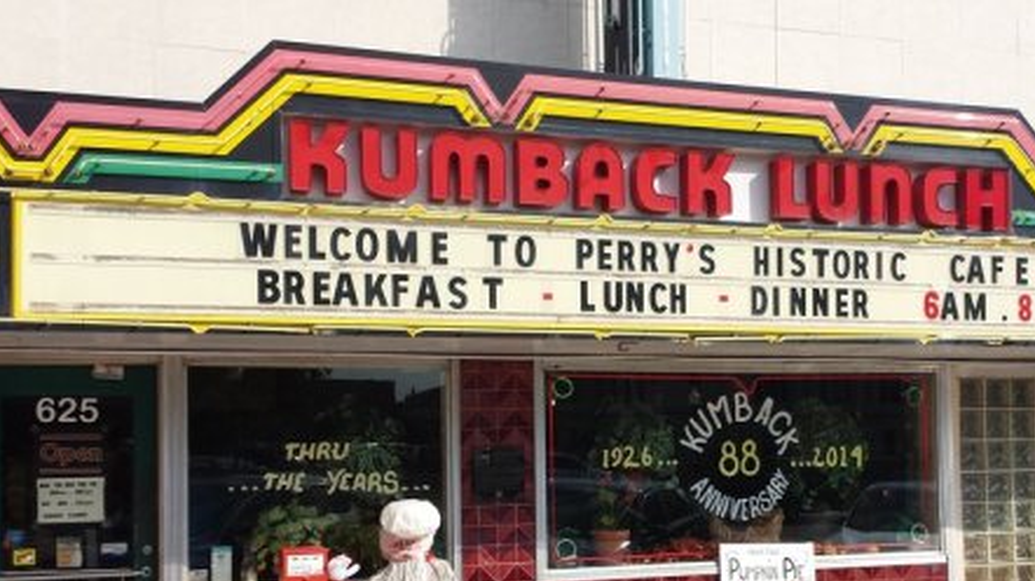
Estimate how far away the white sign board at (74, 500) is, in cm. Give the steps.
Endpoints: (36, 500), (104, 500)
True size ≈ 38.3 cm
Size in the image = 104 − 36 = 68 px
Focal length ≈ 1300 px
Depth = focal length × true size / size in the image = 1300 × 38.3 / 68 = 732.2 cm
